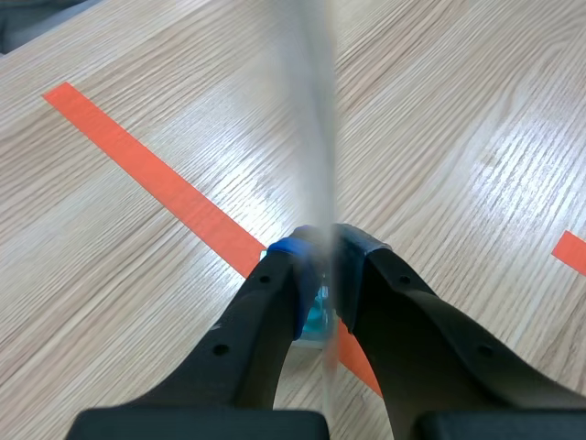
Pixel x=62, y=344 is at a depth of 0.18 meters.
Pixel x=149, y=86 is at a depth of 0.25 meters.
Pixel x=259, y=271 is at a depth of 0.11 meters.
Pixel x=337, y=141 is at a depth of 0.23 meters.
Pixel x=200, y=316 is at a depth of 0.18 meters.
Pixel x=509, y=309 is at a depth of 0.18 meters.
